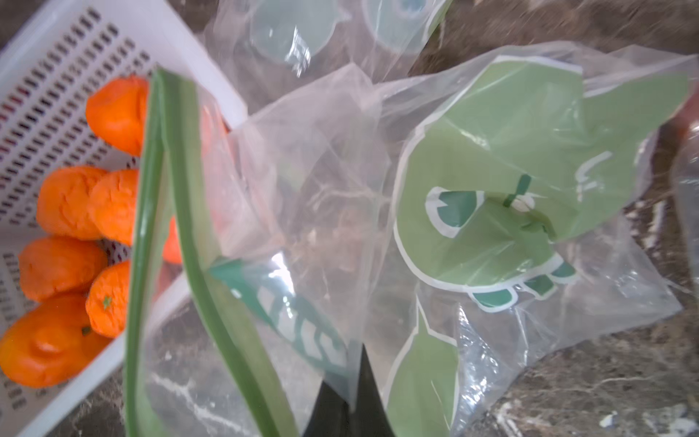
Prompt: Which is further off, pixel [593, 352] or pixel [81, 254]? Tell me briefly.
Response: The more distant is pixel [81, 254].

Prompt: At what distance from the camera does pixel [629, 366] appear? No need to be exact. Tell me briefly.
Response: Roughly 194 millimetres from the viewpoint.

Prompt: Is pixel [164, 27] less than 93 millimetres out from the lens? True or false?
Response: False.

